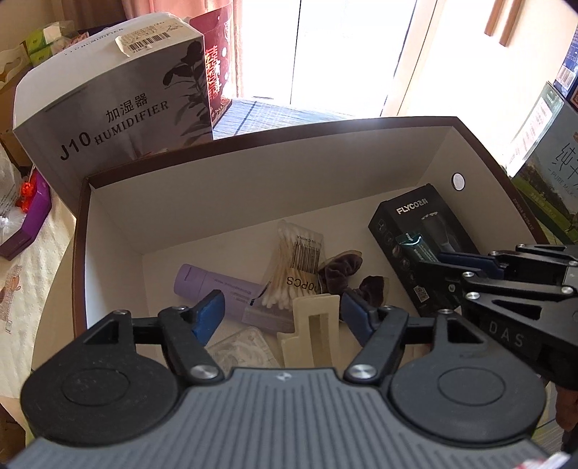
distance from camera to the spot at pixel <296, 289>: 21.0 centimetres
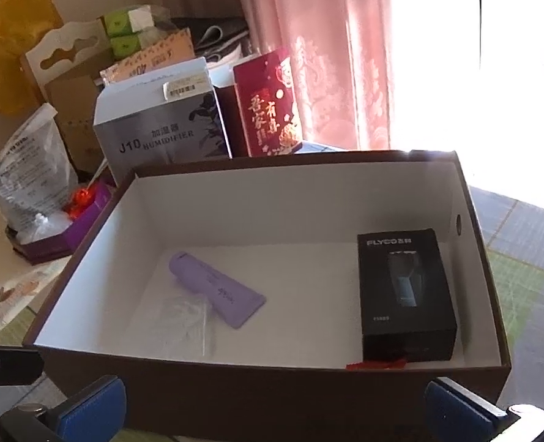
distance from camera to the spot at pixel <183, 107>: 46.7 centimetres
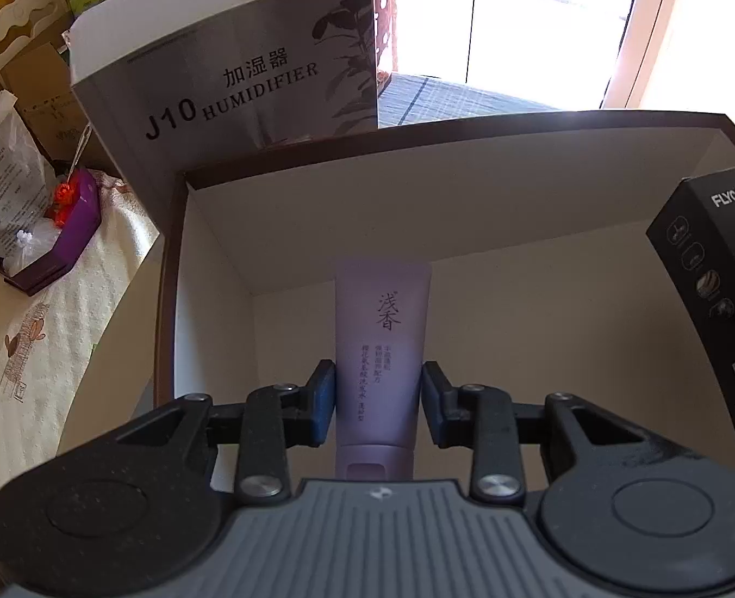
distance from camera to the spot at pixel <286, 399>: 10.6 centimetres
